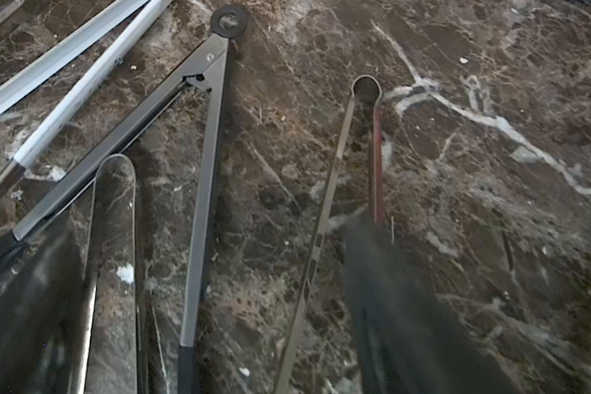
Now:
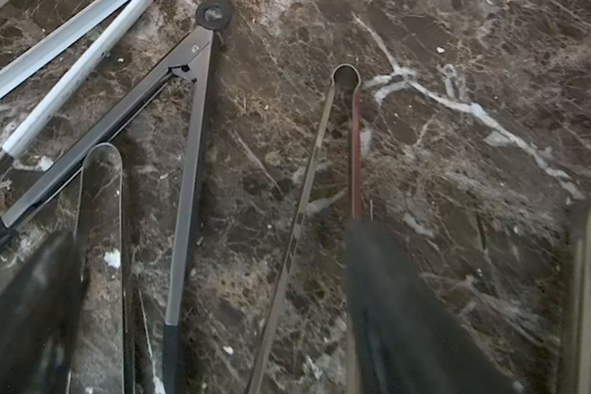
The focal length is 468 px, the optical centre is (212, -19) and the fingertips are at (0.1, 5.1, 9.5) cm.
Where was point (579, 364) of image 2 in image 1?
out of view
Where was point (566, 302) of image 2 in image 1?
out of view
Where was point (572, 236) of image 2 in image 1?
out of view
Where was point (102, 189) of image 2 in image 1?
[115, 201]
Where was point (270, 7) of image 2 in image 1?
[286, 14]
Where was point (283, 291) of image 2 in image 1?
[303, 312]
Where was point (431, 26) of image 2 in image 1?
[454, 36]
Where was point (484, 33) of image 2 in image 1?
[508, 43]
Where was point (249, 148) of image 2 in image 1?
[265, 160]
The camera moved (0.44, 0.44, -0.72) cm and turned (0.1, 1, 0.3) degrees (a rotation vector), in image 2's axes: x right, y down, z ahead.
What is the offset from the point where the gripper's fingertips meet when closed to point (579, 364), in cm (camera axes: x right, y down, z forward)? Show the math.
Match in image 1: out of view, so can't triangulate
Estimated depth ≈ 20.0 cm
Right of the camera ≈ 15.7 cm
Down from the camera ≈ 15.3 cm
Offset = (right, down, depth) - fingertips = (15.7, 15.3, 20.0) - (0.1, 5.1, 9.5) = (15.6, 10.2, 10.5) cm
Between the fingers? no
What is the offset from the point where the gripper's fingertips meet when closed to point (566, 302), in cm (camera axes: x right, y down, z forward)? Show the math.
Match in image 1: out of view, so can't triangulate
Estimated depth ≈ 21.9 cm
Right of the camera ≈ 16.6 cm
Down from the camera ≈ 14.0 cm
Offset = (right, down, depth) - fingertips = (16.6, 14.0, 21.9) - (0.1, 5.1, 9.5) = (16.5, 8.9, 12.4) cm
Between the fingers? no
